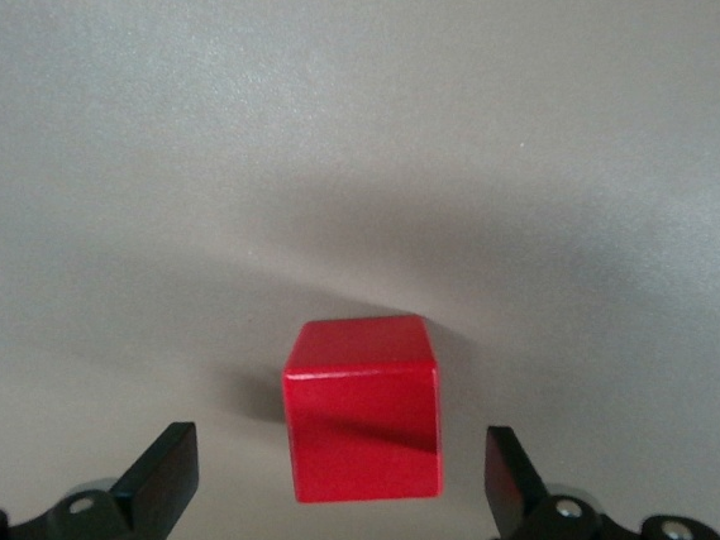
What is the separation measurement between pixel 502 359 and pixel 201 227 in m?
0.130

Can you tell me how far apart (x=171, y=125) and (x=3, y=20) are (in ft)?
0.217

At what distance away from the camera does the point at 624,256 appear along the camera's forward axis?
0.613 ft

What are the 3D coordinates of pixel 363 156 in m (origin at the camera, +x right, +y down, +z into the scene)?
(0.001, -0.042, 0.181)

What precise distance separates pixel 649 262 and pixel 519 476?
0.374 ft

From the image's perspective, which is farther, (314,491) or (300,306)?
(300,306)

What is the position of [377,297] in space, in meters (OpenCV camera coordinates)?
(0.007, 0.011, 0.193)

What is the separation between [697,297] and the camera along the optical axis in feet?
0.623

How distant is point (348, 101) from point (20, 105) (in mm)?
120

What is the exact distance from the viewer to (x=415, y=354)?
15.5 centimetres

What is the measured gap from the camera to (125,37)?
17.5 centimetres

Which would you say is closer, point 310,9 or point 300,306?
point 310,9

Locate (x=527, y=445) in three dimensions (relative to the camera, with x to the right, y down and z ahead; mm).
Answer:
(71, 75, 206)

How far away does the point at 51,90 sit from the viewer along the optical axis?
179 millimetres

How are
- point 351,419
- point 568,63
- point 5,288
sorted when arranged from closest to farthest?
point 351,419, point 568,63, point 5,288

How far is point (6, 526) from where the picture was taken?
10.2 cm

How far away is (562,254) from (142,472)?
158mm

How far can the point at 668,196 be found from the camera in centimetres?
18.1

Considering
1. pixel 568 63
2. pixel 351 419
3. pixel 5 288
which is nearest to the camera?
pixel 351 419

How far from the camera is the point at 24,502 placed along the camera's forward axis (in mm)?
218

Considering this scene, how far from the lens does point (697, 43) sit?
16.9 centimetres

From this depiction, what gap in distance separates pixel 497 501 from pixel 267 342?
105 mm

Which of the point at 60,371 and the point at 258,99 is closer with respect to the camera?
the point at 258,99
